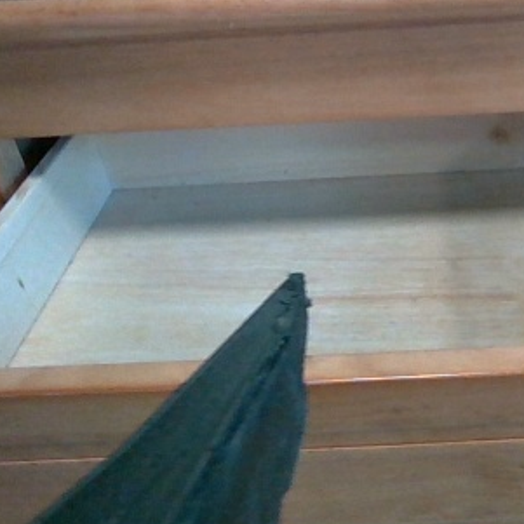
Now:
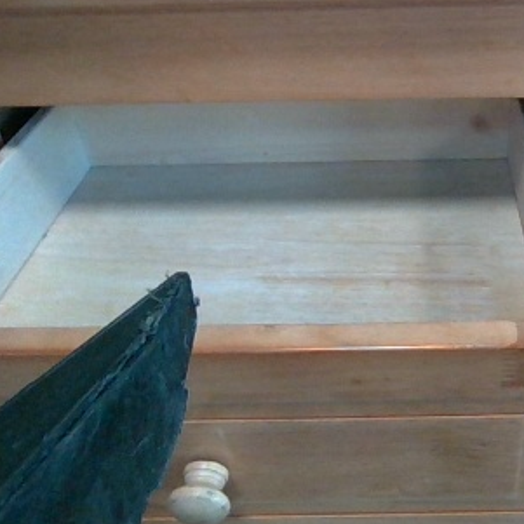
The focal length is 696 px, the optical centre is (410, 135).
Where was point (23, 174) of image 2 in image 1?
[48, 203]
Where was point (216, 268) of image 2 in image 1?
[243, 290]
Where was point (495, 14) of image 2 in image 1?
[515, 30]
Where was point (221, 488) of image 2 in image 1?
hidden
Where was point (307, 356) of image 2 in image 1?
[346, 386]
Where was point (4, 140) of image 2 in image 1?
[28, 169]
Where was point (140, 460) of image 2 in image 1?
on the gripper
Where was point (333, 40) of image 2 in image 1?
[353, 62]
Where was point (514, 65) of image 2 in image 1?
out of view
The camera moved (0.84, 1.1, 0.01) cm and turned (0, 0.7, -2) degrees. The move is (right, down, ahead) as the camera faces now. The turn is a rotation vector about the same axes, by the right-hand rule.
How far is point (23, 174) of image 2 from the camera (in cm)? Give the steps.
Same point in image 1: (48, 203)
Lens distortion: small
Without the rotation = (48, 203) rotated by (0, -0.7, 2) degrees = (35, 191)
Parallax in y = 191 - 174 = 17 px
Pixels from centre = 191 - 135 = 56 px
Depth = (focal length * move down - pixels from centre * move ahead) / parallax = (696 * 1.1 - 56 * 0.01) / 17 = (765.6 - 0.56) / 17 = 765.04 / 17 = 45.0 cm
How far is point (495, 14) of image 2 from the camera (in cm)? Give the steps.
Same point in image 1: (515, 30)
Lens distortion: small
Without the rotation = (515, 30) rotated by (0, -0.7, 2) degrees = (510, 34)
Parallax in y = 34 - 14 = 20 px
Pixels from centre = 34 - 135 = -101 px
Depth = (focal length * move down - pixels from centre * move ahead) / parallax = (696 * 1.1 - (-101) * 0.01) / 20 = (765.6 - (-1.01)) / 20 = 766.61 / 20 = 38.3 cm
